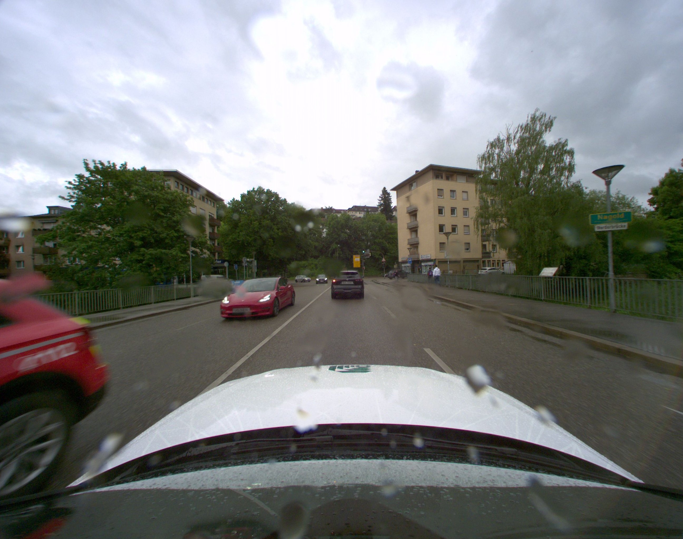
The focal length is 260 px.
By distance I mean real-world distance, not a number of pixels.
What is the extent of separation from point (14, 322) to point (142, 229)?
2984cm

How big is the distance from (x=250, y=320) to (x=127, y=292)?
253 inches

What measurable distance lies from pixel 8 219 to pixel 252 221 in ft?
176

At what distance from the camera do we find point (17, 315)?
184cm

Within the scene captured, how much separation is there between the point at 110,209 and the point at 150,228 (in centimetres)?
560

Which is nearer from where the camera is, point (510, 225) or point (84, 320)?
point (84, 320)

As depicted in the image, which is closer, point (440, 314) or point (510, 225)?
point (440, 314)

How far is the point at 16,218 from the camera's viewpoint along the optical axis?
49192mm

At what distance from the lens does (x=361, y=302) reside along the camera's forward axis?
12.5 m

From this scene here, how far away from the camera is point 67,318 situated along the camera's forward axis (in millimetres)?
2152

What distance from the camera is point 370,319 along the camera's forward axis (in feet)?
26.1

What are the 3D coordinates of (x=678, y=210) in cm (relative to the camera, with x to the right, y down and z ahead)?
(5616, -960, 4314)

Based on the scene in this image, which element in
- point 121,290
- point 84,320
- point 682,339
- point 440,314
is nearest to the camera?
point 84,320

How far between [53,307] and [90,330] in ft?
1.14

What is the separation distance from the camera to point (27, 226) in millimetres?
43816

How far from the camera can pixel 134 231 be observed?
25150 millimetres

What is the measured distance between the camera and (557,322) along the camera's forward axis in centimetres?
633

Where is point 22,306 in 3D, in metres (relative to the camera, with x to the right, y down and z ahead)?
(-2.30, 0.27, 1.82)

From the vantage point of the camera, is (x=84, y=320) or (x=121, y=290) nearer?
(x=84, y=320)

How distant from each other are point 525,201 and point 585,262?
10.3 m

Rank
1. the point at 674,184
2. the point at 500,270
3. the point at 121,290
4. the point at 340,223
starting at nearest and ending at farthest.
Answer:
the point at 121,290 → the point at 500,270 → the point at 674,184 → the point at 340,223

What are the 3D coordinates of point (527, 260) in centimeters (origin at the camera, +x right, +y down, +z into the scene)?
(2121, -82, 2998)

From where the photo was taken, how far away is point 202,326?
7726mm
